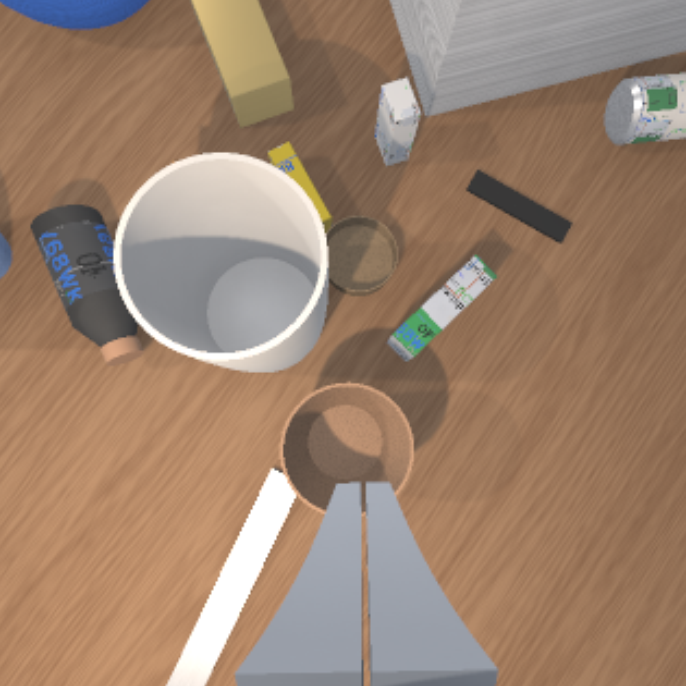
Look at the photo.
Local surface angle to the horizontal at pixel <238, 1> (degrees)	0 degrees
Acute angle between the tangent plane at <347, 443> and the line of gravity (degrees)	90 degrees
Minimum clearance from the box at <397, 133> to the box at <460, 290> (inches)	4.6 inches
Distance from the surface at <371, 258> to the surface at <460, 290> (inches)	3.7 inches
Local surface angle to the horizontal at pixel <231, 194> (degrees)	89 degrees
